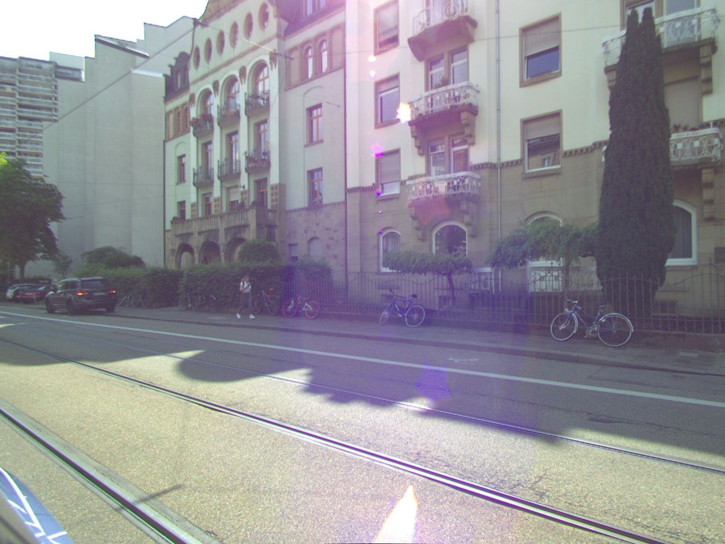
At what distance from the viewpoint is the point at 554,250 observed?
1112cm

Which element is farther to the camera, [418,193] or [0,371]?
[418,193]

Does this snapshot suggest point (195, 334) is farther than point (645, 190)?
Yes

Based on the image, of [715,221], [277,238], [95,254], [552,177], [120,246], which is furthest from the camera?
[120,246]

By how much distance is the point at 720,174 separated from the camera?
12.9m

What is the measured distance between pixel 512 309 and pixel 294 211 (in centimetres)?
1549

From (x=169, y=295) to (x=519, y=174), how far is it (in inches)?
740

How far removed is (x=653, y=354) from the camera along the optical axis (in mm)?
8399

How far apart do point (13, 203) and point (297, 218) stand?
29629 millimetres

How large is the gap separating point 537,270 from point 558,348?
5.11m

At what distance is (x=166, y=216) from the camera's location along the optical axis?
36.2 metres

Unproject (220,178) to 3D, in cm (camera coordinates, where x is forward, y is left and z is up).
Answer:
(2907, 899, 579)

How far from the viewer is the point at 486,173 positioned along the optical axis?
702 inches

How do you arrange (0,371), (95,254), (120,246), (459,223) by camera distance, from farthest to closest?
(120,246) > (95,254) > (459,223) > (0,371)

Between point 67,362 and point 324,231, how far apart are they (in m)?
16.7

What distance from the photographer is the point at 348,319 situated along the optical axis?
14794 mm

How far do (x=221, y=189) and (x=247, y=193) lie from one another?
10.2 feet

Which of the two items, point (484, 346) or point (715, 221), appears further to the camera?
point (715, 221)

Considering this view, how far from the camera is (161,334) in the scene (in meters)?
13.2

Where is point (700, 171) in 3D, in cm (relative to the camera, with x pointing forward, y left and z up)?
(1282, -986, 285)

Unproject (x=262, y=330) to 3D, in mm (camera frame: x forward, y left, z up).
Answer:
(13915, 3036, -1726)

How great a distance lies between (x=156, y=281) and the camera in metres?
24.3

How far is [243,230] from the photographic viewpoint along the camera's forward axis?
25754 mm
